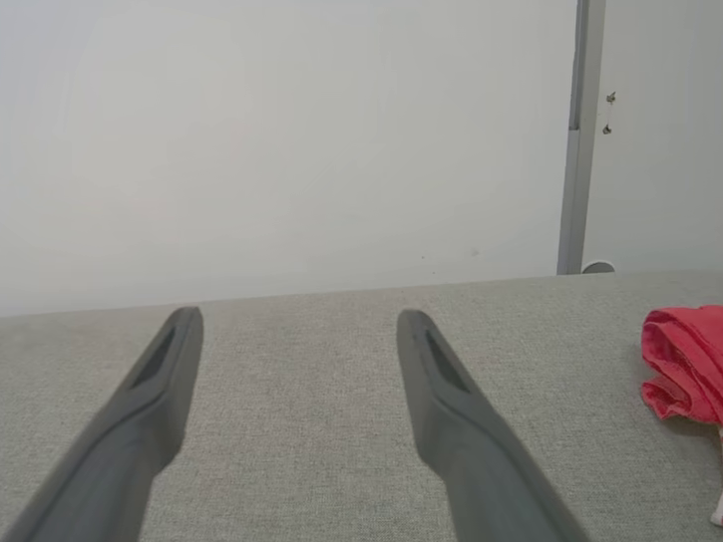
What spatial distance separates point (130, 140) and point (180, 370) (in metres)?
0.565

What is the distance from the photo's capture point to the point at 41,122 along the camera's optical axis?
21.31 inches

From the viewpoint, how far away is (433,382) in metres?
0.089

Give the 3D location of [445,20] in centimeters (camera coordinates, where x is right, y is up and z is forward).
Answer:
(9.2, 27.6, 53.9)

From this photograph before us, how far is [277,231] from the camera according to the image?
0.634 meters

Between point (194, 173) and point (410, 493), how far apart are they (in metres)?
0.467

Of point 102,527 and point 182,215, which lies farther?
point 182,215

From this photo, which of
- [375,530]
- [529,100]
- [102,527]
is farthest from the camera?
[529,100]

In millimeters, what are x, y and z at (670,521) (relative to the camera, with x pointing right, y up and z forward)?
(136, -111, 242)

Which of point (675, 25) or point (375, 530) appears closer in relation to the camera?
point (375, 530)

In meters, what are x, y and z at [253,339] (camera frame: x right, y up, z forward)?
(-0.087, -0.055, 0.394)

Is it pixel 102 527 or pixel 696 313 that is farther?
pixel 696 313

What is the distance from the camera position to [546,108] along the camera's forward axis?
593 millimetres

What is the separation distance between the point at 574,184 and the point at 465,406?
0.621m

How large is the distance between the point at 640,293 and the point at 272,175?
0.399 metres

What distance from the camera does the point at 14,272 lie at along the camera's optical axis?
626 mm

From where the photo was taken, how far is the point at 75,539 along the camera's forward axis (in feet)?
0.196

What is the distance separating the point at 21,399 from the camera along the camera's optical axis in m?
0.343

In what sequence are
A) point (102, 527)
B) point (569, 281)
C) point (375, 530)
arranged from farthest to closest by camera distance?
1. point (569, 281)
2. point (375, 530)
3. point (102, 527)

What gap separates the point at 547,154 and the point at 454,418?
23.51 inches

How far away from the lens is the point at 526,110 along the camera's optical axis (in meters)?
0.592

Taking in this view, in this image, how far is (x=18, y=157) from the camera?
55.8cm

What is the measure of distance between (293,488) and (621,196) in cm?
56.3
